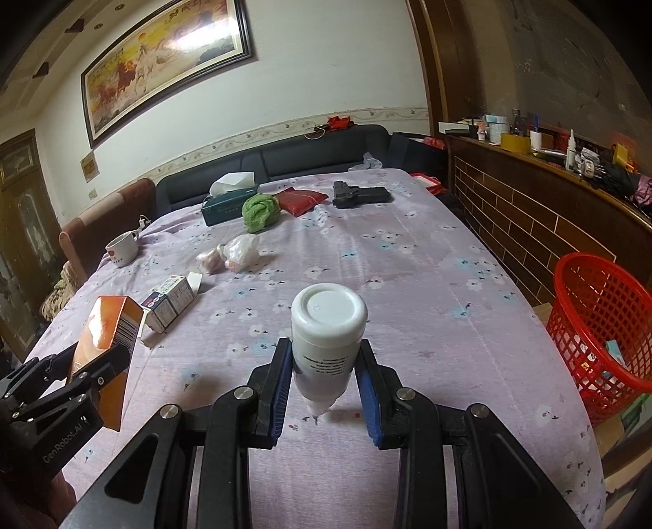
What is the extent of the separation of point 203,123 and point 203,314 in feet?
6.28

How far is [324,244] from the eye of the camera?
37.0 cm

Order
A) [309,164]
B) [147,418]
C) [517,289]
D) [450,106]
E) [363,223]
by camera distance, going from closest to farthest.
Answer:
[147,418] → [517,289] → [363,223] → [450,106] → [309,164]

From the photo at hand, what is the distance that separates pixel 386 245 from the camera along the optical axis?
0.34 m

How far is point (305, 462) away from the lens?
134mm

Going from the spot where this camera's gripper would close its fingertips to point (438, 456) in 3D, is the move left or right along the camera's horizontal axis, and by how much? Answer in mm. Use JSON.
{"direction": "right", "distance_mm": 28}

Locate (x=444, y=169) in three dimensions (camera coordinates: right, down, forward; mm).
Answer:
(673, -611, 1149)

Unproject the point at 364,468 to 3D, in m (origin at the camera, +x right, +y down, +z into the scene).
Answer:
(0.027, 0.120, 0.125)

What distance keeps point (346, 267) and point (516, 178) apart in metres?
0.67

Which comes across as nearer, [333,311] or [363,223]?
[333,311]

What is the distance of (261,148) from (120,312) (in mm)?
1660

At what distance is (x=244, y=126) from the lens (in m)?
1.53

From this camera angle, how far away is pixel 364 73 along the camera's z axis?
1.26m

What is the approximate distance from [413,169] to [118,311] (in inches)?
54.27

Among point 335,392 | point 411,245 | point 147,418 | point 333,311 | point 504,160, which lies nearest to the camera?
point 333,311

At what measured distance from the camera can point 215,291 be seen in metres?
0.32

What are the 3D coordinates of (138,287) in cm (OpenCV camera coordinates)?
(-34.1, 1.1, 37.6)

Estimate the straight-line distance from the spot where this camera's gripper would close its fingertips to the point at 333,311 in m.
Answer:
0.05

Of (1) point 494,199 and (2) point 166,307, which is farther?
(1) point 494,199

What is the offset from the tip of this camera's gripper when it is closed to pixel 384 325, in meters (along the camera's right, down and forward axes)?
(0.057, 0.004, 0.094)

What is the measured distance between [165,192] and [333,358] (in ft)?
6.78

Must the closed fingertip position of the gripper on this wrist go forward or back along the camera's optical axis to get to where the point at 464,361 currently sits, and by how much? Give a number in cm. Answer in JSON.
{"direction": "forward", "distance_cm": 4.2}

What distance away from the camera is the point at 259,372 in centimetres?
9.2

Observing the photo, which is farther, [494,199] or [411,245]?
[494,199]

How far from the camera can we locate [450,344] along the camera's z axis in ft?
0.62

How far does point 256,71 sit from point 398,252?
183.2 cm

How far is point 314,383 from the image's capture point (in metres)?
0.10
